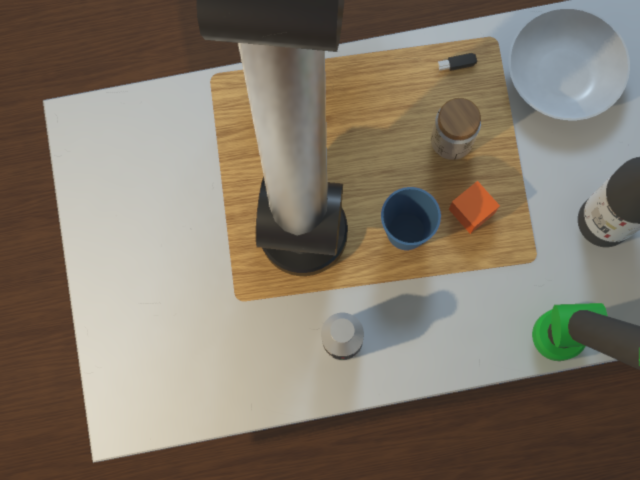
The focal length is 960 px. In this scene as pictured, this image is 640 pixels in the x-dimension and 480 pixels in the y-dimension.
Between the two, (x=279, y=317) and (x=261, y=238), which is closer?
(x=261, y=238)

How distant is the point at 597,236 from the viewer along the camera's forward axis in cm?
130.0

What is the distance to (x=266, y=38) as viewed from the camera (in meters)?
0.714

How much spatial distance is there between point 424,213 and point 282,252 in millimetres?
201

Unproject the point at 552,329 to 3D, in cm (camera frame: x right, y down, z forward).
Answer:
(29.2, 11.3, 121.1)

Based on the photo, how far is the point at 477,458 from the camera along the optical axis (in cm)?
187.2

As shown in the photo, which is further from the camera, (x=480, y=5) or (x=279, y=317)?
(x=480, y=5)

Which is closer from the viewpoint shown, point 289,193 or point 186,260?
point 289,193

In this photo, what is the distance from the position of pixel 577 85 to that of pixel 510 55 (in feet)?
0.365

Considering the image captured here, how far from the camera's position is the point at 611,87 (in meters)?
1.362

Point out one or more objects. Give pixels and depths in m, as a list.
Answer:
- bottle [342, 336]: 1.193 m
- bowl [569, 63]: 1.389 m

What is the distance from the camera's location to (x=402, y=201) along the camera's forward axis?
130.2cm

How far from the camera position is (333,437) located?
1887mm

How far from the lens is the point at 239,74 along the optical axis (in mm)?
1402

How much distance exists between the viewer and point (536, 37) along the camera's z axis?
4.549 ft

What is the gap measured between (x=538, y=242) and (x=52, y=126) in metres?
0.714

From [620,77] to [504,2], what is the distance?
761mm

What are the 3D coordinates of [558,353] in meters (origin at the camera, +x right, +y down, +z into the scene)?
(0.316, 0.150, 1.275)
